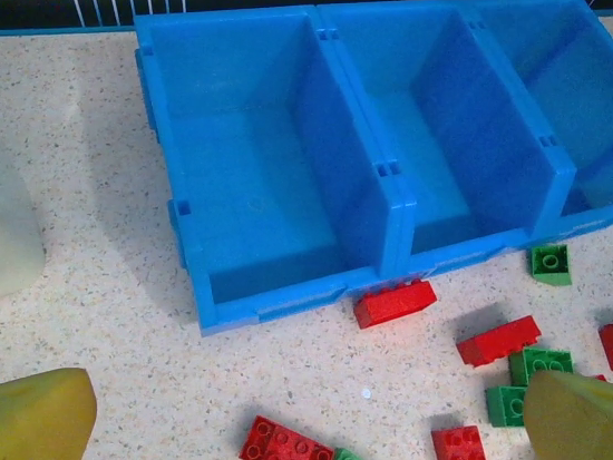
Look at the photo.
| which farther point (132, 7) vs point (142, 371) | point (132, 7) |
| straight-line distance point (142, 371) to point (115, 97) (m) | 0.269 |
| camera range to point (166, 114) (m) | 0.301 |
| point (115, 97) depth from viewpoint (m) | 0.429 |
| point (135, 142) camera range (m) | 0.413 |
